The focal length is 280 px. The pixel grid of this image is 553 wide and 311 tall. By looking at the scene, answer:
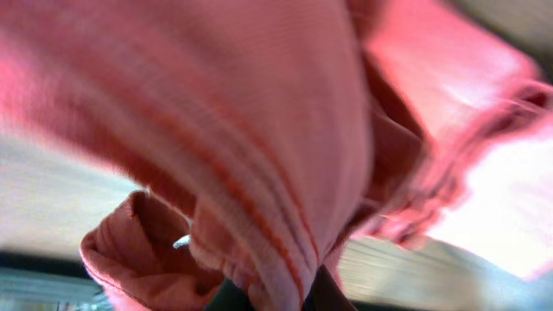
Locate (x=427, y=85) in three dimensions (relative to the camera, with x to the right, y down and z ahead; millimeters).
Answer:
(102, -49, 192)

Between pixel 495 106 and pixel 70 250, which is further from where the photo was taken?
pixel 70 250

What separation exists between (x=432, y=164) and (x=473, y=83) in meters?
0.073

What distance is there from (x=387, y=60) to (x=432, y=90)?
0.045m

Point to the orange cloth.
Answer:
(258, 130)

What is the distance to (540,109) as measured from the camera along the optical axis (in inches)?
8.02

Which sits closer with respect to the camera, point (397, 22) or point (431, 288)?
point (397, 22)

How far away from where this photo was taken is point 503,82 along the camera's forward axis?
0.191 meters

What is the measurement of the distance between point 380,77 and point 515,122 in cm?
11.8

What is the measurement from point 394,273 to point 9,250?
1.403 feet

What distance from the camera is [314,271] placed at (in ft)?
0.227

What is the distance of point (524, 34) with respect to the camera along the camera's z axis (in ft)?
0.579

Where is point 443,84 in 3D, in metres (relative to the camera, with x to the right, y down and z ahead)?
(0.114, -0.049, 0.192)

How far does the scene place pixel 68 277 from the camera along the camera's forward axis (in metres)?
0.301

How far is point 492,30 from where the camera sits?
6.84 inches

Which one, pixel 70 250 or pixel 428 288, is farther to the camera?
pixel 428 288

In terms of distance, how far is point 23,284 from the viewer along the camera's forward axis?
0.960ft

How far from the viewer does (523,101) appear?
0.201m
